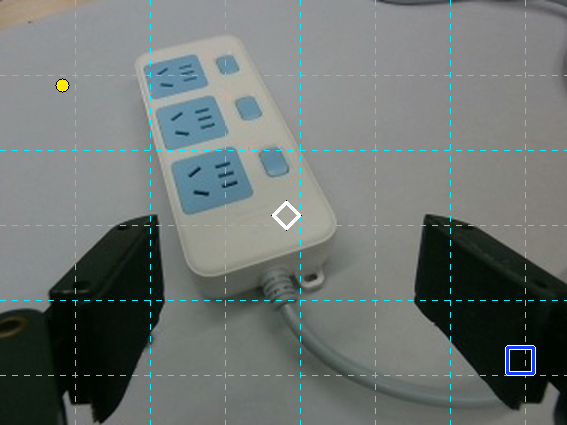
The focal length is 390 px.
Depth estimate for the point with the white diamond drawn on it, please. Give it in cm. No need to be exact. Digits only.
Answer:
18
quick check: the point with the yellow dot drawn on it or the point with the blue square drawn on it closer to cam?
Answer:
point with the blue square drawn on it
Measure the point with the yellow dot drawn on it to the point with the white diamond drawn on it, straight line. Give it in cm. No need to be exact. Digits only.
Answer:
20
